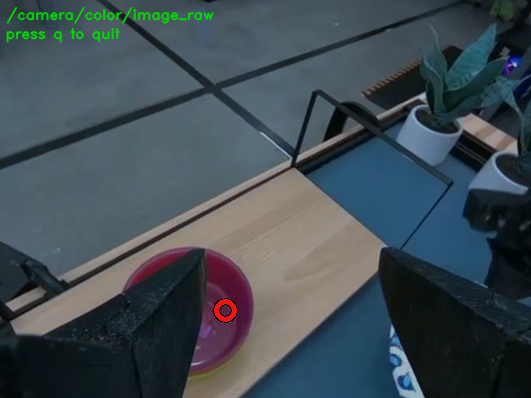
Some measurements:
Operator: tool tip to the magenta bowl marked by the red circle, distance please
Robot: Straight-line range from the fingertips to the magenta bowl marked by the red circle: 26.6 cm.
